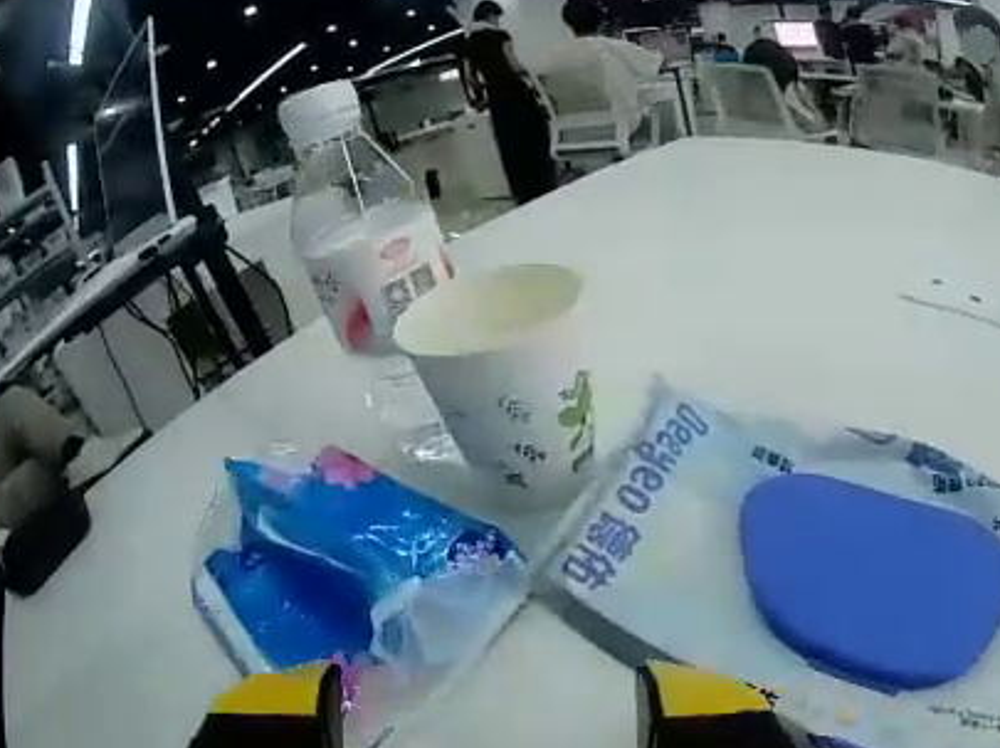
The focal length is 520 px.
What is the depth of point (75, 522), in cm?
29.2
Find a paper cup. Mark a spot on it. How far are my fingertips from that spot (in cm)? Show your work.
Where the fingertips would meet: at (530, 661), depth ≈ 12.8 cm
Paper cup: at (465, 359), depth ≈ 16.0 cm
Forward = object depth - fingertip depth = 16.0 - 12.8 = 3.2 cm
Right of the fingertips ≈ -1.8 cm
Down from the fingertips ≈ -8.3 cm
Straight-line distance = √(forward² + right² + down²) = √(3.2² + (-1.8)² + (-8.3)²) = 9.1 cm
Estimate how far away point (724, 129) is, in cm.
191.0
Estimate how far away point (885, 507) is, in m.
0.142
